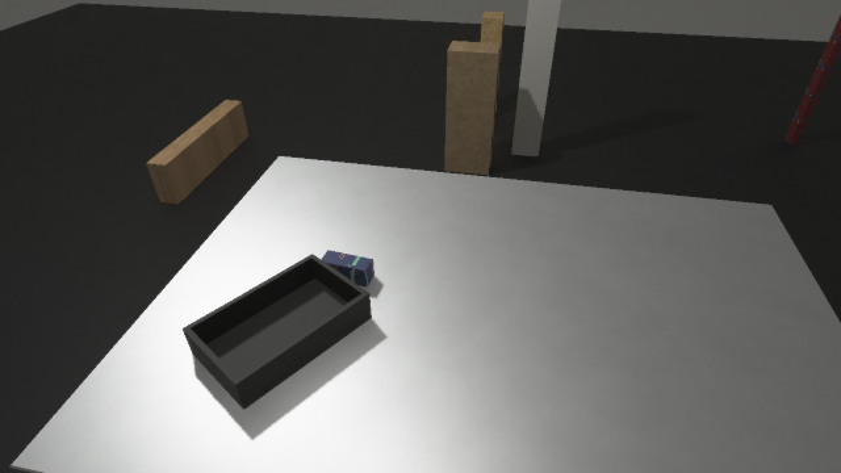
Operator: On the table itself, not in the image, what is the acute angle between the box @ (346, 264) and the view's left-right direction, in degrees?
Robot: 18°.
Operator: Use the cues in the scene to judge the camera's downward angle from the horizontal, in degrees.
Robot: 37°.
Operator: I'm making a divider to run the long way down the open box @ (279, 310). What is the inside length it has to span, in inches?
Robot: 7.8 in.
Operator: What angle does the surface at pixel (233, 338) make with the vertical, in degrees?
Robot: 89°.
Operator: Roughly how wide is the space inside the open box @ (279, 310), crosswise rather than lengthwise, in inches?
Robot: 4.5 in.
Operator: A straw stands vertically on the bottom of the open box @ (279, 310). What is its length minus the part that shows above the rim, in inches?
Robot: 1.6 in.
